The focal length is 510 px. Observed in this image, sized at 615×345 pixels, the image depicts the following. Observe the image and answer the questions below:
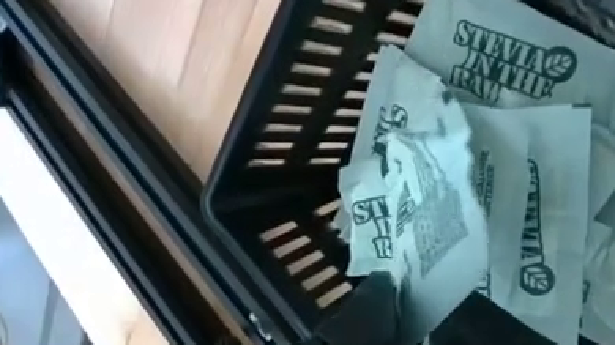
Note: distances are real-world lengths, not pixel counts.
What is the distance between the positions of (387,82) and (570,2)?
0.194 ft

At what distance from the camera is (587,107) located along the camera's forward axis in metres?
0.107

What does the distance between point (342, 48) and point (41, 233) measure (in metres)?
0.340

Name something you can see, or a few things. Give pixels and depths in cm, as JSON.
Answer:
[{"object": "black bin", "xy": [311, 152], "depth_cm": 16.9}]

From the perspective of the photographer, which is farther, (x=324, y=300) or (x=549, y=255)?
(x=324, y=300)

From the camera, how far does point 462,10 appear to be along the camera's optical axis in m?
0.136

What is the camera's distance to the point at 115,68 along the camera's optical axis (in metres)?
0.289

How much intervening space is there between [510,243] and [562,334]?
0.083 feet

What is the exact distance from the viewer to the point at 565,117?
0.357ft

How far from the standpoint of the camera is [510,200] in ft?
0.377

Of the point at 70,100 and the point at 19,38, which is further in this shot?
the point at 19,38

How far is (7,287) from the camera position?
3.091m

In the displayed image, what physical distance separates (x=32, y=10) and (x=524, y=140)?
303 millimetres

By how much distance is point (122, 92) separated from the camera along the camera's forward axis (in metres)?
0.287

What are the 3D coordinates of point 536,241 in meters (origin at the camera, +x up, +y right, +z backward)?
(-0.016, 0.053, -0.113)

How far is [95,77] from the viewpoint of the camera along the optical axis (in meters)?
0.289

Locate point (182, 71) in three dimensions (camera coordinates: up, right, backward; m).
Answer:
(0.047, -0.059, -0.251)

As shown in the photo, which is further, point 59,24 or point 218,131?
point 59,24
